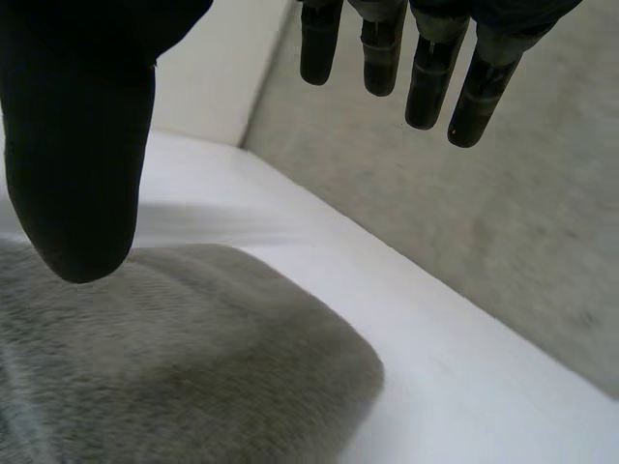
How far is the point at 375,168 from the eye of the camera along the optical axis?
73.0 centimetres

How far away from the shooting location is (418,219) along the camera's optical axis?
0.68 m

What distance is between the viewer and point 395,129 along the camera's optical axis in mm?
704

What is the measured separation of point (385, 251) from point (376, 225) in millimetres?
72

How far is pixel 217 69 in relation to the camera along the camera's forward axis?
798 mm

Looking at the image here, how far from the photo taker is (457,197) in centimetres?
63.6

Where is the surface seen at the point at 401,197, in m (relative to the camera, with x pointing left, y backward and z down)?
(-0.175, -0.698, -0.057)

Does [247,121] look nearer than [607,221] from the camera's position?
No

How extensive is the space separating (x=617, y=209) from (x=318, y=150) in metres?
0.52

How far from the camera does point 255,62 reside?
33.66 inches

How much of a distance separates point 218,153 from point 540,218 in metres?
0.61

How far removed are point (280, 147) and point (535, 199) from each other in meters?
0.53

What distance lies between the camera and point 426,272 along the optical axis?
66.6cm

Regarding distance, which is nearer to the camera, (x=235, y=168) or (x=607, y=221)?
(x=607, y=221)

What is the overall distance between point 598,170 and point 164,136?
737 millimetres

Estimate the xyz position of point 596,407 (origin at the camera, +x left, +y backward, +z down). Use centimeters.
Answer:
(-36.6, -47.6, 22.5)

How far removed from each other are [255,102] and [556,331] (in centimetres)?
75.8

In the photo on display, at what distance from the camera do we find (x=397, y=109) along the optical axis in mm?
700

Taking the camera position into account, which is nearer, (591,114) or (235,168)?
(591,114)

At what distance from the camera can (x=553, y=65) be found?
1.792ft

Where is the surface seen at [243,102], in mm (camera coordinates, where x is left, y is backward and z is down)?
(147, -891, -295)
